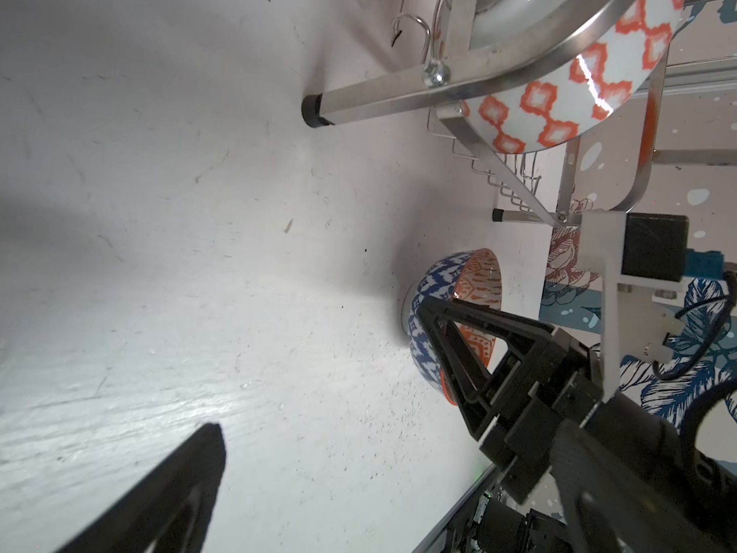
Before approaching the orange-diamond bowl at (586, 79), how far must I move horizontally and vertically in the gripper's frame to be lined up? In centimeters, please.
Move 8.4 centimeters to the right and 8.1 centimeters up.
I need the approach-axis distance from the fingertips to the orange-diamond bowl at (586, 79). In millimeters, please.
The orange-diamond bowl at (586, 79): 90 millimeters.
